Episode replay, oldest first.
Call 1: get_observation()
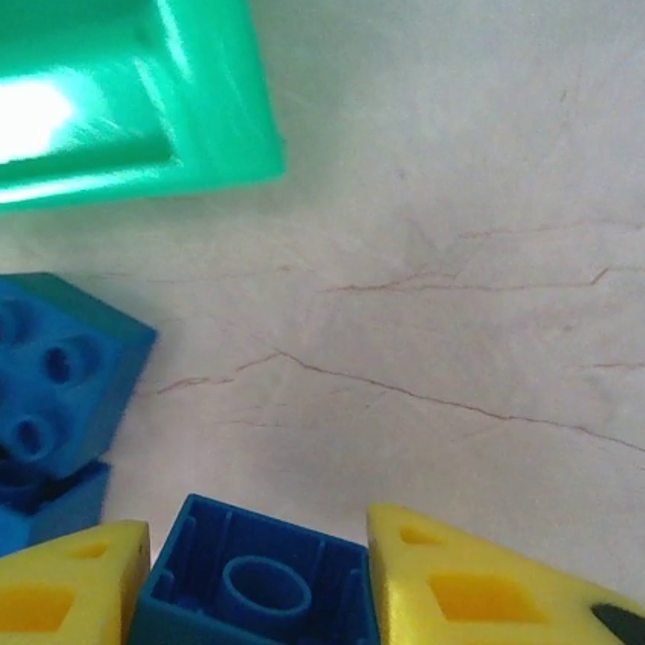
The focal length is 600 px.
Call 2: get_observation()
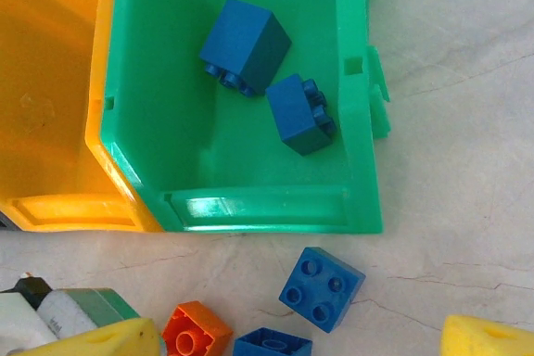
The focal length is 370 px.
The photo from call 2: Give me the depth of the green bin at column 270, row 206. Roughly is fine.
~17 centimeters
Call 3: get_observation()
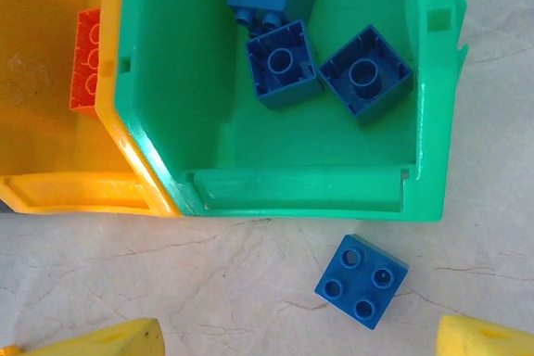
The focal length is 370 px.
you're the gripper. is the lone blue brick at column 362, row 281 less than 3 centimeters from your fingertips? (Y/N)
N
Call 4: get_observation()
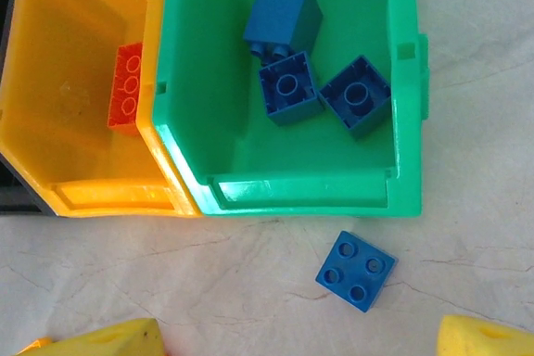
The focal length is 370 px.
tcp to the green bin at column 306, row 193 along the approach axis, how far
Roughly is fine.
~10 centimeters
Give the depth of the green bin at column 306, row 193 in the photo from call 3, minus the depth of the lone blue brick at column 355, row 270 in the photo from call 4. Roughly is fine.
-3 centimeters
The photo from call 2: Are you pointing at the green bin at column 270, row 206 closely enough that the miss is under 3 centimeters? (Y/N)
Y
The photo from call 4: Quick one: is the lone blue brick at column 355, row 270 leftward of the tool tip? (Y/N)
N
